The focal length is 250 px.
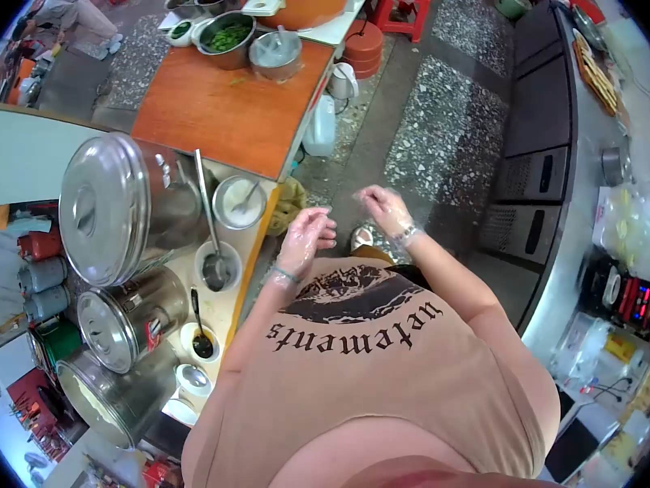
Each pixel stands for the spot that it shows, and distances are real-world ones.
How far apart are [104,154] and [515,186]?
5.265 feet

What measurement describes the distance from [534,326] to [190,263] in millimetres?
1329

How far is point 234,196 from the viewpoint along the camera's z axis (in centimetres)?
76.1

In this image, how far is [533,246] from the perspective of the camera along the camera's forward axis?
2.562ft

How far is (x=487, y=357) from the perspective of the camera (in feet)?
0.616

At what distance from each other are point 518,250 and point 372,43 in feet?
4.418

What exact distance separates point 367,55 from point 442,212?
3.460 feet

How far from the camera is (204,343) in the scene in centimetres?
82.9

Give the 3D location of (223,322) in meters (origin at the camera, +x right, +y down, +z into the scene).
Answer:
(-0.375, 0.289, 0.839)

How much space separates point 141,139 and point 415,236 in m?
0.828

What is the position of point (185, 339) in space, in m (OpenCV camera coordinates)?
(-0.547, 0.372, 0.814)

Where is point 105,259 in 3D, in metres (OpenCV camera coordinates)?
(-0.480, 0.031, 0.387)

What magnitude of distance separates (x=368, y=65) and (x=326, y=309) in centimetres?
147.7

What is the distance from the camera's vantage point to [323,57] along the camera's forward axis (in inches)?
23.43

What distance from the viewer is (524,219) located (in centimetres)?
88.1

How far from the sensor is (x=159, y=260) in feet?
1.831

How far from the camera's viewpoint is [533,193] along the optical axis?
847 millimetres

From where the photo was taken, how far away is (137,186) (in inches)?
15.38
